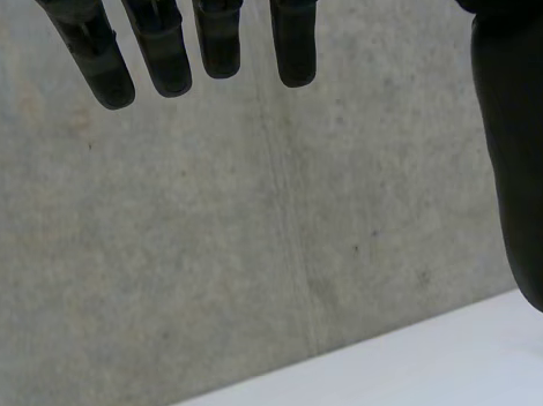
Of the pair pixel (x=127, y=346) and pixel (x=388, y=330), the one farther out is pixel (x=388, y=330).
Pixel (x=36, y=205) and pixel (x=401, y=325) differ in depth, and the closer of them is pixel (x=36, y=205).
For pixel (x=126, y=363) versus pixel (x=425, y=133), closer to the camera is pixel (x=126, y=363).
